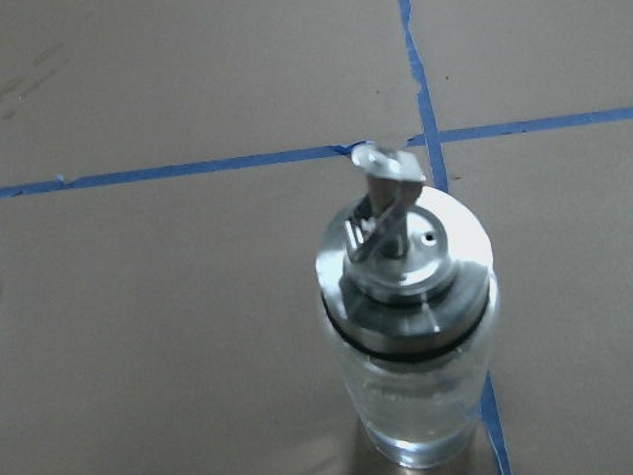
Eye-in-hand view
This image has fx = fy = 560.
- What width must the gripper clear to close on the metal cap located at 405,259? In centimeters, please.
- 5.0 centimeters
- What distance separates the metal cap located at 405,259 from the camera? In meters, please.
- 0.154 meters
